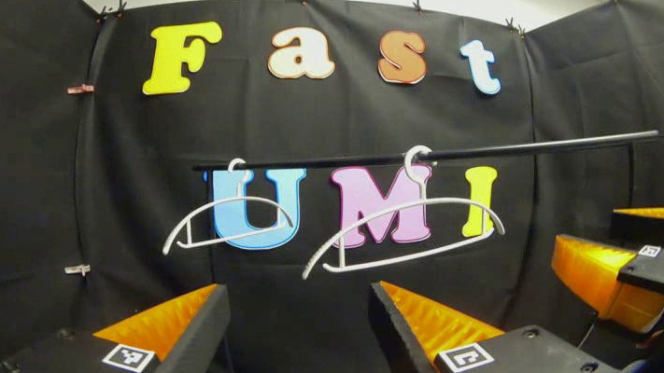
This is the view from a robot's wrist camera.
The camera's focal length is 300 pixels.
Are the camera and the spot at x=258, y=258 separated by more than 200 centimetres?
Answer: no
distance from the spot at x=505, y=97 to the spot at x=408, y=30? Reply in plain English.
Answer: Straight-line distance, the spot at x=505, y=97 to the spot at x=408, y=30: 53.7 centimetres.
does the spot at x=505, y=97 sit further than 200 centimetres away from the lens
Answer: no
